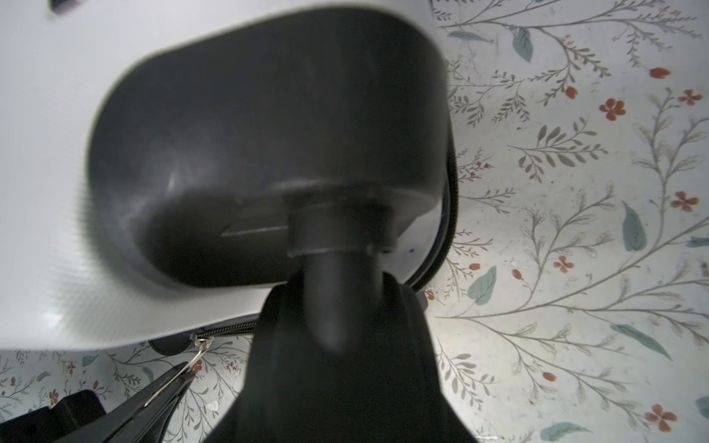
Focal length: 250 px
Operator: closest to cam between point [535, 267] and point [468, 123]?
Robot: point [535, 267]
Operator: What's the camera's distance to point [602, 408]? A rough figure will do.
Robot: 0.18 m
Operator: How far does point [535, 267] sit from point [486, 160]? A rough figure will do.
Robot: 0.09 m
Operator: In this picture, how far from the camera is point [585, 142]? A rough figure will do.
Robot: 0.20 m
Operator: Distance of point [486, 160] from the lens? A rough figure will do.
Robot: 0.22 m
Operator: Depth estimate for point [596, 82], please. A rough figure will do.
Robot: 0.21 m
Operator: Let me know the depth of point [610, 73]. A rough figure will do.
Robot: 0.20 m
